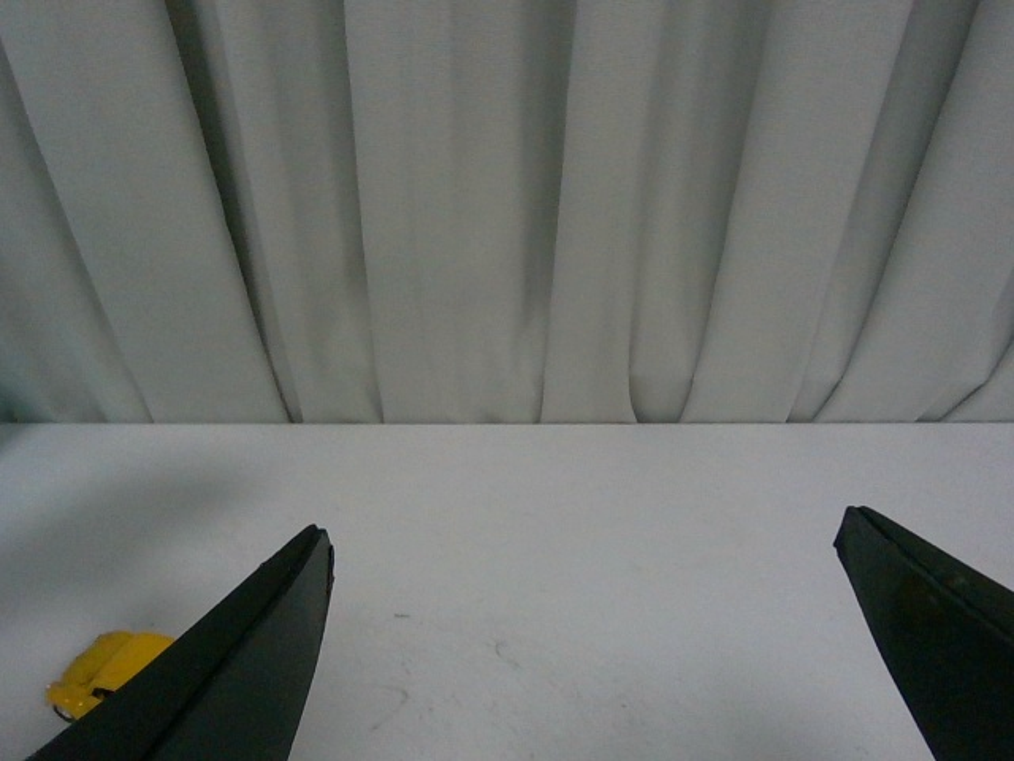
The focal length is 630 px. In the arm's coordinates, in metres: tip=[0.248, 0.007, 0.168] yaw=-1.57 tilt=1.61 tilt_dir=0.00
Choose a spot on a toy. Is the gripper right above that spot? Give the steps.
Toy: pixel (97, 671)
Spot straight below the gripper: below the picture
Gap right in the picture: about -0.239 m
Gap up in the picture: about 0.154 m
Picture right, in the arm's axes = (cos(yaw), sin(yaw)) = (cos(-1.57), sin(-1.57)) = (0.001, -1.000)
Picture up, in the arm's axes = (-sin(yaw), cos(yaw)) = (1.000, 0.001)
Move = gap right * picture right + gap up * picture up = -0.239 * (0.001, -1.000) + 0.154 * (1.000, 0.001) = (0.154, 0.239) m
Goal = tip + move = (0.248, 0.007) + (0.154, 0.239) = (0.402, 0.246) m
Distance to move = sqrt(0.154^2 + 0.239^2) = 0.284 m
Lined up (within 0.02 m)? 0.284 >= 0.02, so no
